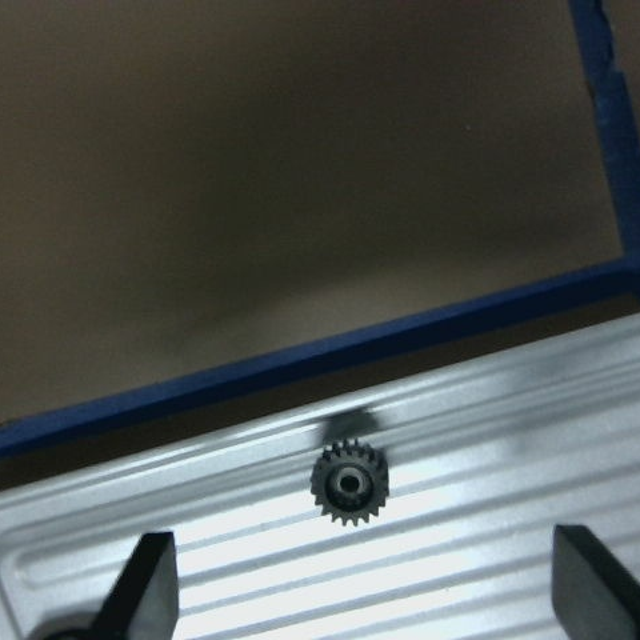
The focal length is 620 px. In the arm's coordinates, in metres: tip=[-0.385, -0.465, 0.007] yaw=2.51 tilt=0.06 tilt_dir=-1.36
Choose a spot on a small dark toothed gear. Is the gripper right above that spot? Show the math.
Small dark toothed gear: at (350, 482)
Spot straight below the gripper: (359, 533)
Error right in the image ≈ -0.003 m
Error up in the image ≈ 0.013 m
Image right, in the arm's axes = (cos(yaw), sin(yaw)) = (cos(2.51), sin(2.51)) = (-0.807, 0.590)
Image up, in the arm's axes = (-sin(yaw), cos(yaw)) = (-0.590, -0.807)
Move = error right * image right + error up * image up = -0.003 * (-0.807, 0.590) + 0.013 * (-0.590, -0.807) = (-0.005, -0.012) m
Target = tip + move = (-0.385, -0.465) + (-0.005, -0.012) = (-0.390, -0.477) m
Distance to move = sqrt((-0.005)^2 + (-0.012)^2) = 0.013 m
Lined up (within 0.02 m)? 0.013 < 0.02, so yes
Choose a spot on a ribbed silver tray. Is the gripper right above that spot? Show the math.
Ribbed silver tray: at (592, 428)
Spot straight below the gripper: (359, 533)
Error right in the image ≈ 0.065 m
Error up in the image ≈ 0.025 m
Image right, in the arm's axes = (cos(yaw), sin(yaw)) = (cos(2.51), sin(2.51)) = (-0.807, 0.590)
Image up, in the arm's axes = (-sin(yaw), cos(yaw)) = (-0.590, -0.807)
Move = error right * image right + error up * image up = 0.065 * (-0.807, 0.590) + 0.025 * (-0.590, -0.807) = (-0.067, 0.018) m
Target = tip + move = (-0.385, -0.465) + (-0.067, 0.018) = (-0.452, -0.447) m
Distance to move = sqrt((-0.067)^2 + 0.018^2) = 0.069 m
Lined up (within 0.02 m)? 0.069 >= 0.02, so no
